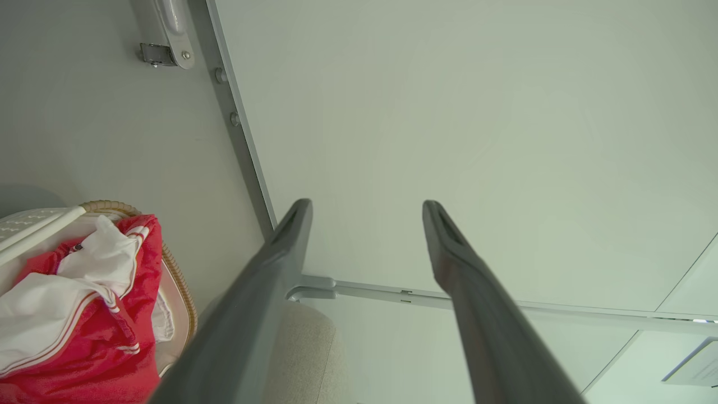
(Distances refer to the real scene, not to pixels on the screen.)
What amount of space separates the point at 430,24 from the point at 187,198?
61.8 centimetres

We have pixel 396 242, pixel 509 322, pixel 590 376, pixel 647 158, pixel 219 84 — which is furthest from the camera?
pixel 590 376

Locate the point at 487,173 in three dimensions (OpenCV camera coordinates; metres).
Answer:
(0.293, -0.043, 0.626)

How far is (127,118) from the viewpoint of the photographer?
1.519 ft

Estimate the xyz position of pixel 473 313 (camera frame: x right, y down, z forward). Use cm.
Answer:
(2.7, 3.0, 6.5)

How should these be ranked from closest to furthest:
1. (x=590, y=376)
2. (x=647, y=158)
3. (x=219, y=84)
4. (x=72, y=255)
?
(x=72, y=255) → (x=647, y=158) → (x=219, y=84) → (x=590, y=376)

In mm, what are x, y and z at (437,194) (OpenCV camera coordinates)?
(195, 8, 685)

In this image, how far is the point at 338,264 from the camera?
35.73 inches

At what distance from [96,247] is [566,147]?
78.8 cm

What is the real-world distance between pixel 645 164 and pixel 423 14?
53.9cm

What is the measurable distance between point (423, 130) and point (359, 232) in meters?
0.36

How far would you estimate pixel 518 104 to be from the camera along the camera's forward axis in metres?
0.53

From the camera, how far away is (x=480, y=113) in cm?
55.7

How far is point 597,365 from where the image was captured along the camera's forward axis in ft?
3.09

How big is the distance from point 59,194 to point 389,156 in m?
0.59

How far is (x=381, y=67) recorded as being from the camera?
1.798 ft

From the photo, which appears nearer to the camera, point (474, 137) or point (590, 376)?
point (474, 137)

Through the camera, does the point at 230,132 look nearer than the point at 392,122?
No

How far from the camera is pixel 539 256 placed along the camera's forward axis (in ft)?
2.39

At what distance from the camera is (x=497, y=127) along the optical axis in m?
0.56

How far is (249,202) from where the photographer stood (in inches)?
33.04

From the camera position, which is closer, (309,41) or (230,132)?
(309,41)

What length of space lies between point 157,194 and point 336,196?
406 mm
